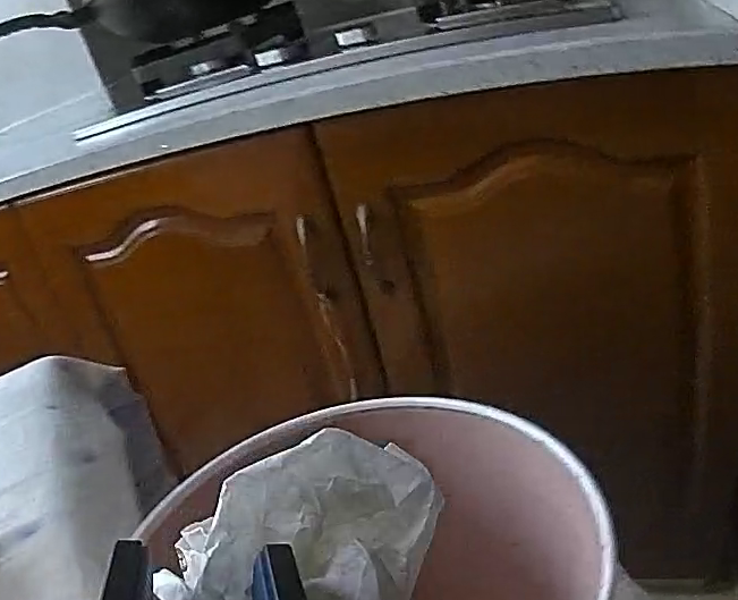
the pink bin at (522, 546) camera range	32.1 cm
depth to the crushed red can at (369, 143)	Not visible
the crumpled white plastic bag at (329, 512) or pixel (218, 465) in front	The crumpled white plastic bag at (329, 512)
